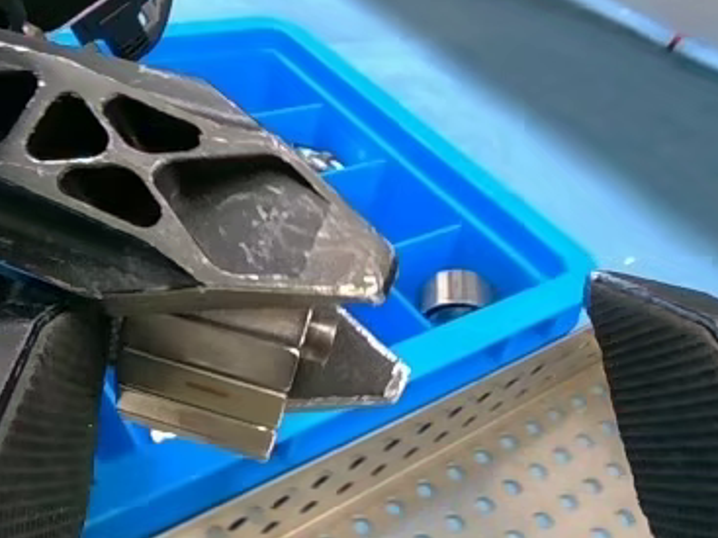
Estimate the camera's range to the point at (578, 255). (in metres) 0.30
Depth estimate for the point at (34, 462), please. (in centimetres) 7
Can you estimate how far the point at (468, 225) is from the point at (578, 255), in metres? 0.05
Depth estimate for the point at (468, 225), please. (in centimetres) 32
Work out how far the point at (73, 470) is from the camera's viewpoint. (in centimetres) 8
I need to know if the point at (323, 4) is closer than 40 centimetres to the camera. No.
